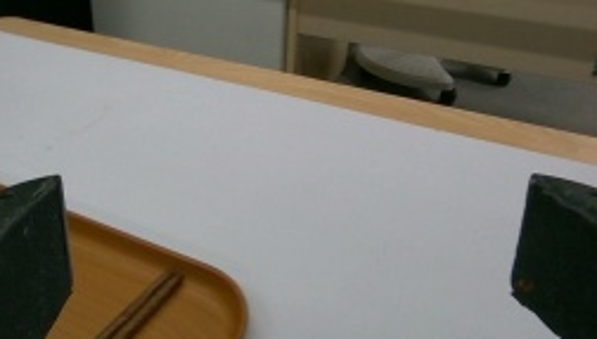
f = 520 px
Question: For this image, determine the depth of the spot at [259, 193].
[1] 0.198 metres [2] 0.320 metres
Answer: [2] 0.320 metres

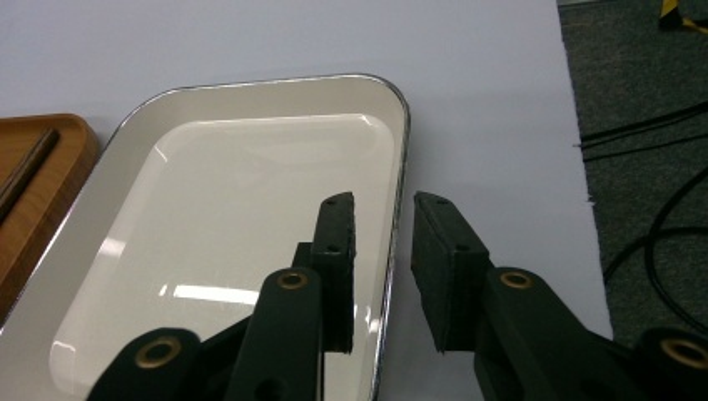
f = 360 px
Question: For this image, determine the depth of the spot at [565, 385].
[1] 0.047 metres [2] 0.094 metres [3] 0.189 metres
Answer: [1] 0.047 metres

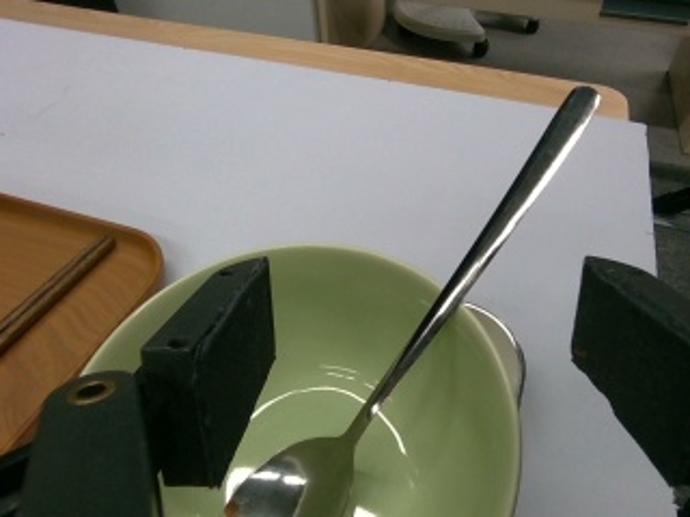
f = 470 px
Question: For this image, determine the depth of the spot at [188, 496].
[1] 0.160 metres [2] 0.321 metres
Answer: [1] 0.160 metres

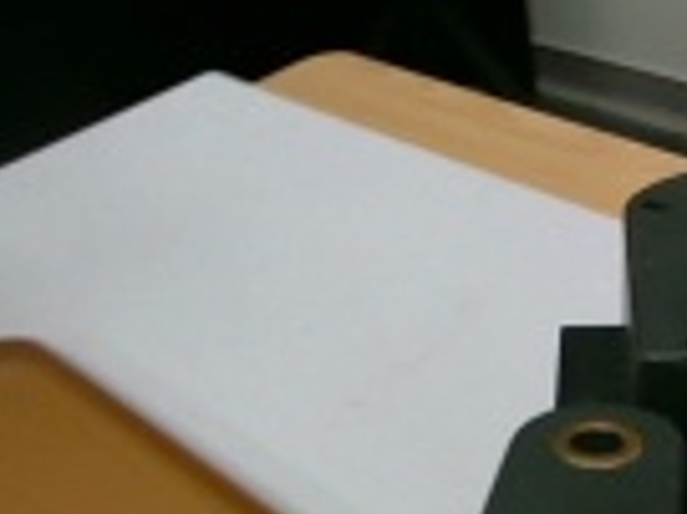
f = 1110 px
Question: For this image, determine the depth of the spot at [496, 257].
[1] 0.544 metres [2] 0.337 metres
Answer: [1] 0.544 metres

